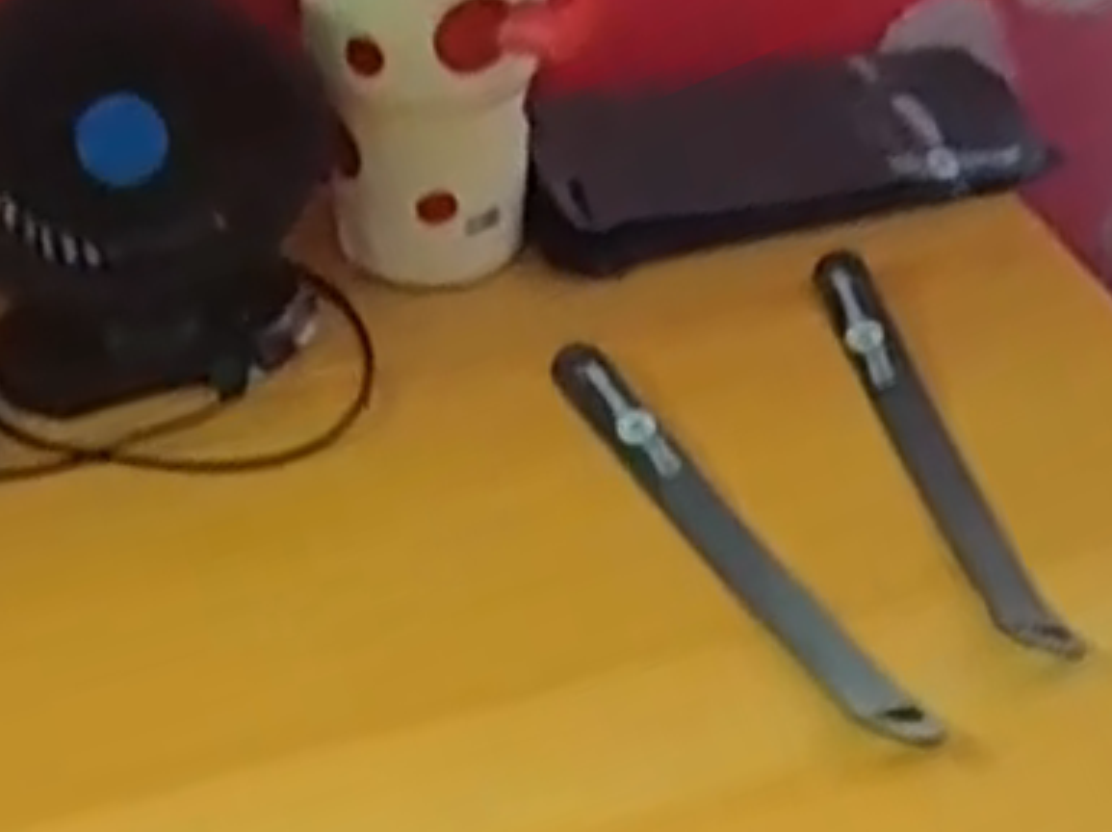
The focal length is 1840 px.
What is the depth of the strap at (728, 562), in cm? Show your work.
Edge pixels: (558, 352), (915, 745)
Physical size ≈ 16.5 cm
Size in pixels = sqrt((915 - 558)^2 + (745 - 352)^2) = 531 px
Depth = focal length * physical size / size in pixels = 1840 * 16.5 / 531 = 57.2 cm
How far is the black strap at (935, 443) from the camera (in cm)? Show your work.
Edge pixels: (820, 257), (1050, 653)
Physical size ≈ 14.9 cm
Size in pixels = sqrt((1050 - 820)^2 + (653 - 257)^2) = 458 px
Depth = focal length * physical size / size in pixels = 1840 * 14.9 / 458 = 59.9 cm
